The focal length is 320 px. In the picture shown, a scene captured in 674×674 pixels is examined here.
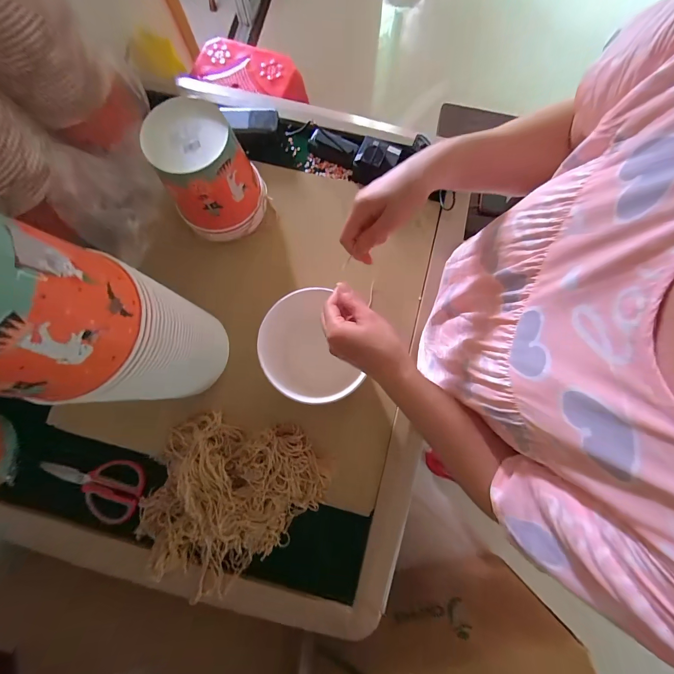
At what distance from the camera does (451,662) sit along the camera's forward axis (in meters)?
0.840

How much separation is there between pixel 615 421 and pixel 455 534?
1285mm

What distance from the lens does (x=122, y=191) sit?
0.598 meters

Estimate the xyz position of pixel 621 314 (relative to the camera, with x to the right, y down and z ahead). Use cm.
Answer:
(18.3, -1.4, 20.3)

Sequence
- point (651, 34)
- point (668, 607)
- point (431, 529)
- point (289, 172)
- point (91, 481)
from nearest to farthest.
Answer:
1. point (668, 607)
2. point (651, 34)
3. point (91, 481)
4. point (289, 172)
5. point (431, 529)

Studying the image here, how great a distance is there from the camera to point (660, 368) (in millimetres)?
177

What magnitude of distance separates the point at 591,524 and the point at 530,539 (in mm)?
73

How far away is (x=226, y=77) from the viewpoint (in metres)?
0.907

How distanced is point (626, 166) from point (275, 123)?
0.597 m

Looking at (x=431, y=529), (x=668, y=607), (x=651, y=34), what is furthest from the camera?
(x=431, y=529)

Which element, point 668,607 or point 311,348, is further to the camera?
point 311,348

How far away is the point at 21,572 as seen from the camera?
82.5 centimetres

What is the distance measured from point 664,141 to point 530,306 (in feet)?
0.415

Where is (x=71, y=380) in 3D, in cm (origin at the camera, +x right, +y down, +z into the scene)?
(-24.0, 3.9, 28.5)

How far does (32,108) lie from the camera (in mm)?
486

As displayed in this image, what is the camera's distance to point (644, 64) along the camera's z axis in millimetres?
221

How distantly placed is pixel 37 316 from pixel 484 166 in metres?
0.420

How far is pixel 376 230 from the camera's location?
0.337m

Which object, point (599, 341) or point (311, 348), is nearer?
point (599, 341)

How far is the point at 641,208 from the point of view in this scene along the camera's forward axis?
20.0 cm

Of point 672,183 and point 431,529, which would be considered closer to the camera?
point 672,183

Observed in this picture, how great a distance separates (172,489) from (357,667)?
71.0 cm

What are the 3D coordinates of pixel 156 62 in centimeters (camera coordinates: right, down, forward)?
(-59.9, -91.3, 105.0)
